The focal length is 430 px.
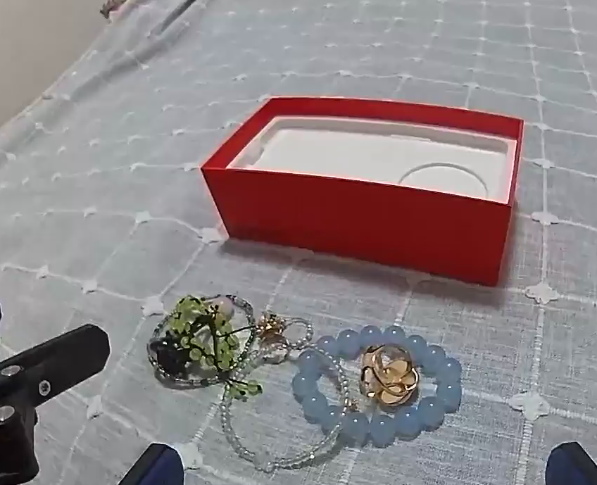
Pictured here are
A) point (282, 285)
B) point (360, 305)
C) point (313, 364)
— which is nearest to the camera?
point (313, 364)

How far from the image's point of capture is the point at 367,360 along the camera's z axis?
0.20 m

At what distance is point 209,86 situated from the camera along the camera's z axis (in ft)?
1.77

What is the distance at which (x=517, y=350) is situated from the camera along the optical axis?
180 mm

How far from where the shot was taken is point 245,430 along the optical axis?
18.1cm

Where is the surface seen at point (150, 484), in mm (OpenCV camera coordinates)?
(-36, 53, 84)

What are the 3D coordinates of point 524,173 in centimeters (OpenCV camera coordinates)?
(16.3, -5.7, 28.6)

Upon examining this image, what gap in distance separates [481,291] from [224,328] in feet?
0.45

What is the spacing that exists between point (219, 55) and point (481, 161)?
1.829 feet

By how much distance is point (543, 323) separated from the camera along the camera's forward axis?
0.19m

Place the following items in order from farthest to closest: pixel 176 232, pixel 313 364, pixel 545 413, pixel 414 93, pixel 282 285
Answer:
pixel 414 93 → pixel 176 232 → pixel 282 285 → pixel 313 364 → pixel 545 413

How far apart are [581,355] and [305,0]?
2.743 ft

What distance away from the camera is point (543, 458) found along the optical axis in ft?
0.46

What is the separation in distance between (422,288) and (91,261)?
239 millimetres

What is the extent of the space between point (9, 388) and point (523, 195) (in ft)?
0.98

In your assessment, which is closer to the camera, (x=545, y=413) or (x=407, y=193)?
(x=545, y=413)

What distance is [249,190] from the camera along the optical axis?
25.3 cm

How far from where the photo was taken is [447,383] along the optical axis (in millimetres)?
175

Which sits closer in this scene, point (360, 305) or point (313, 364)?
point (313, 364)

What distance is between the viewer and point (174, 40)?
0.79 meters

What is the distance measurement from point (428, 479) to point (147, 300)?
0.632 feet

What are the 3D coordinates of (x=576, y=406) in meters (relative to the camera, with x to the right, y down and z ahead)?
(0.120, 0.068, 0.150)
